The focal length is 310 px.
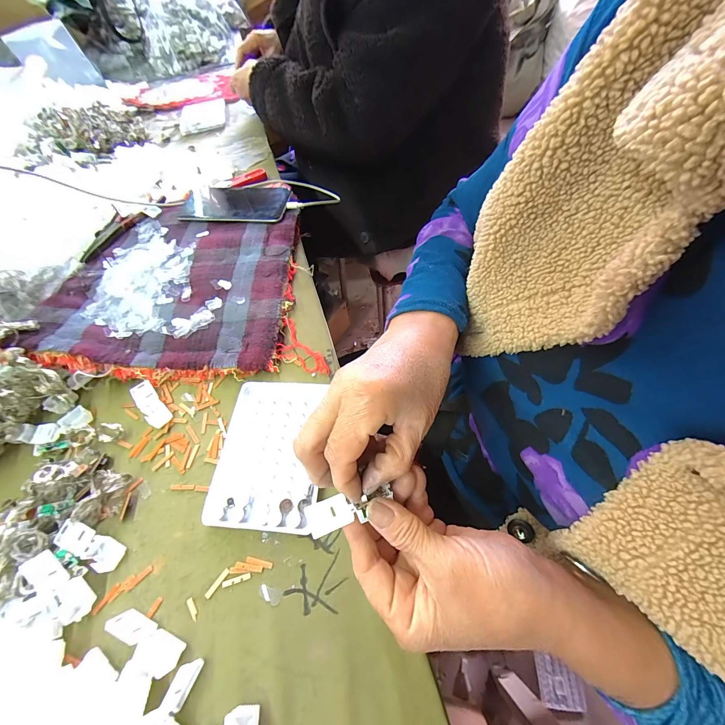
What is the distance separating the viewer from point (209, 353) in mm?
337

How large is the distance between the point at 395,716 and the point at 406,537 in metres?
0.116

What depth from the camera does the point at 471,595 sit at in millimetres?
165

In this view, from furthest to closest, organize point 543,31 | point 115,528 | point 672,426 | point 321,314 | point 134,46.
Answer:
point 543,31, point 134,46, point 321,314, point 115,528, point 672,426

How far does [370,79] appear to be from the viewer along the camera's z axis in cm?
48.5

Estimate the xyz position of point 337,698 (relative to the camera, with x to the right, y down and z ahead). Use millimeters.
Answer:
(-16, 215, 201)

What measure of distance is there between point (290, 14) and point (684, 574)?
3.075 ft

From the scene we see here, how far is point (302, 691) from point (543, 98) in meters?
0.433

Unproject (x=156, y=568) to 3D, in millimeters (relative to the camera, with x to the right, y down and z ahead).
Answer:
(-162, 162, 248)

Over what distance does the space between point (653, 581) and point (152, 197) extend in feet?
2.433

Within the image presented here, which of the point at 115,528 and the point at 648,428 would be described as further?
the point at 115,528

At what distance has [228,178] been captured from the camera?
0.541 meters

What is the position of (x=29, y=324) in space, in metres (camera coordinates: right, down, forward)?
(-0.358, -0.040, 0.337)

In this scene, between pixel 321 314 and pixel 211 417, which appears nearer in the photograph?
pixel 211 417

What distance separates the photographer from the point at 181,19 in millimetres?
1005

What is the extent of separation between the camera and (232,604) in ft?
0.756

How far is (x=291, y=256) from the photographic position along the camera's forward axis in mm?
414

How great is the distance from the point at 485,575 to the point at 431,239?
0.916 ft

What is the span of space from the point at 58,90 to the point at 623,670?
141.3 centimetres

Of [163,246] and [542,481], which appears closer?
[542,481]

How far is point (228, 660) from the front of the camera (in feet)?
0.704

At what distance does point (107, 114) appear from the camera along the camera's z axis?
0.692m

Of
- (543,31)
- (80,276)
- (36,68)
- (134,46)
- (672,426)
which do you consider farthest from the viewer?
(543,31)
